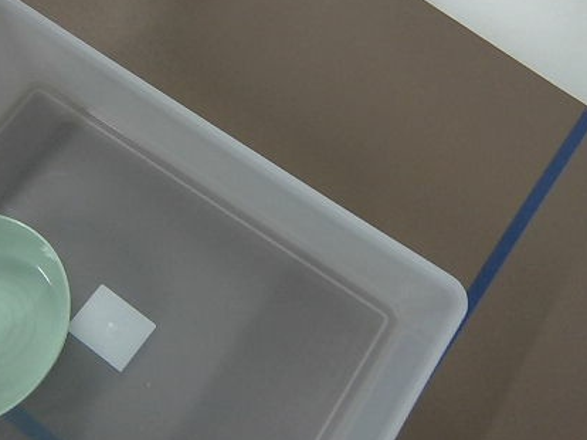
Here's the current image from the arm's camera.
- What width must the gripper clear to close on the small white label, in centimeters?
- 4.4 centimeters
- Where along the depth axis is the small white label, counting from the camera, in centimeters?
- 41.3 centimeters
